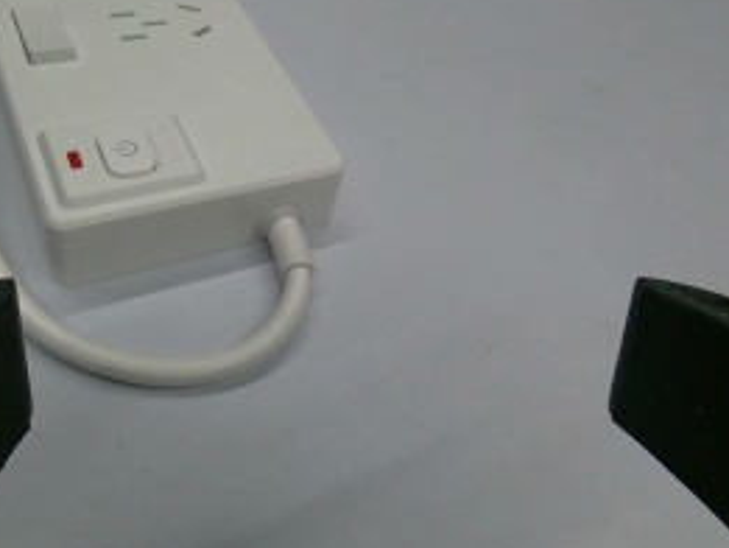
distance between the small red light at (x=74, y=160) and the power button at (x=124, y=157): 13 millimetres
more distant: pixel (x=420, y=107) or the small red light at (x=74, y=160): pixel (x=420, y=107)
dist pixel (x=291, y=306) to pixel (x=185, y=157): 50 millimetres
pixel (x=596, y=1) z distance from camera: 351 millimetres
